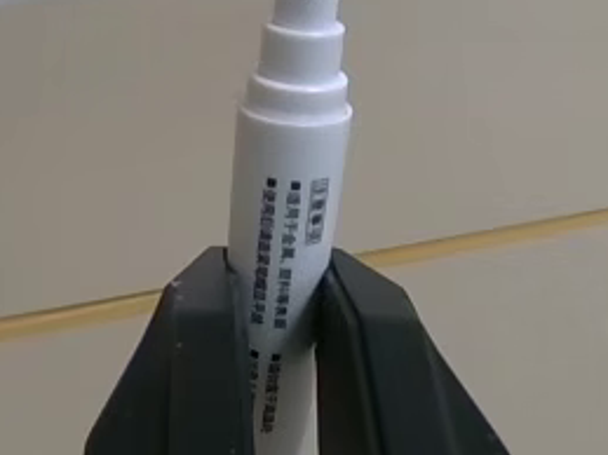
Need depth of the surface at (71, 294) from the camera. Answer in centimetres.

I'd estimate 48.8 centimetres.

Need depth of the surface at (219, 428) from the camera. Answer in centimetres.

I'd estimate 9.2 centimetres.

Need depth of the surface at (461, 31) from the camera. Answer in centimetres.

I'd estimate 68.8 centimetres.

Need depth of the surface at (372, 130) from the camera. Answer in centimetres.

I'd estimate 58.9 centimetres.

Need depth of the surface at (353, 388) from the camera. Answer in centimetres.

I'd estimate 10.2 centimetres.

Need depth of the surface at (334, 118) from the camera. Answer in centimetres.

I'd estimate 11.5 centimetres.

